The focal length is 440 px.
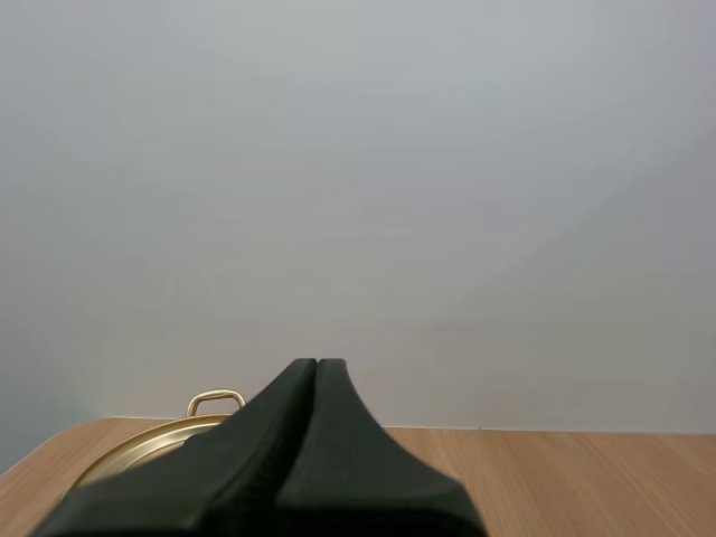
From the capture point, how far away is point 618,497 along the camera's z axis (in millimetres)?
389

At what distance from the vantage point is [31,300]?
48.7cm

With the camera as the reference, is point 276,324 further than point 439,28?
Yes

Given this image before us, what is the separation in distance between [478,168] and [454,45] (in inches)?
4.75

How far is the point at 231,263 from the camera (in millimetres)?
471

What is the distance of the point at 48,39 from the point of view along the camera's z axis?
0.422 m

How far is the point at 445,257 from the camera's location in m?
0.465

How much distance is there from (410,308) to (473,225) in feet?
0.368

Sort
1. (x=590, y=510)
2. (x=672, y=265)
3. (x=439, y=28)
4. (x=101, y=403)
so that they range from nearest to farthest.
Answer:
(x=590, y=510) < (x=439, y=28) < (x=672, y=265) < (x=101, y=403)

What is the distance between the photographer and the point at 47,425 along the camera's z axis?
1.721 ft

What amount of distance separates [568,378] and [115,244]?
52.7 centimetres

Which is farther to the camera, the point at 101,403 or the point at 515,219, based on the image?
the point at 101,403

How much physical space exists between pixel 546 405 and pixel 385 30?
0.443 meters

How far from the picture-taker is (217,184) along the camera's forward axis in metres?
0.451

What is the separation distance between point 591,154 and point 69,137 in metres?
0.534

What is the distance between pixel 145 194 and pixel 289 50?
0.208 meters

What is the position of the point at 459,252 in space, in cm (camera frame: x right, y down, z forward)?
(9.9, -1.6, 46.4)

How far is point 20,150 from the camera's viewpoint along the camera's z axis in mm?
447

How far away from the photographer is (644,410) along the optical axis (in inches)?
19.82

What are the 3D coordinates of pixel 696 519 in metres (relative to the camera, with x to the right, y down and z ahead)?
(0.278, 0.213, 0.365)

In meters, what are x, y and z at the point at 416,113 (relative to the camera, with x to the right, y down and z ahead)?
(0.051, -0.153, 0.432)

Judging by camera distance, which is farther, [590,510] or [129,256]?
[129,256]

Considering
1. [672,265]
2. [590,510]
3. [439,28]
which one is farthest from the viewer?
[672,265]
